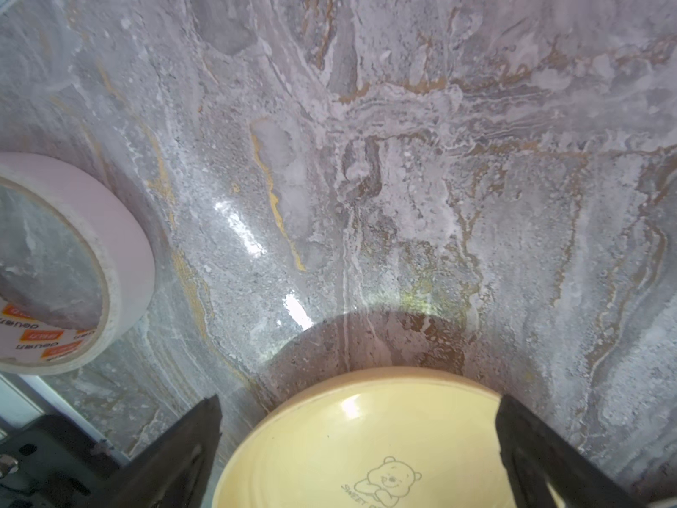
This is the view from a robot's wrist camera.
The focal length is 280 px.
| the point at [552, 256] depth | 140 millimeters |
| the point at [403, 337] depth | 157 millimeters |
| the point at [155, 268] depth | 148 millimeters |
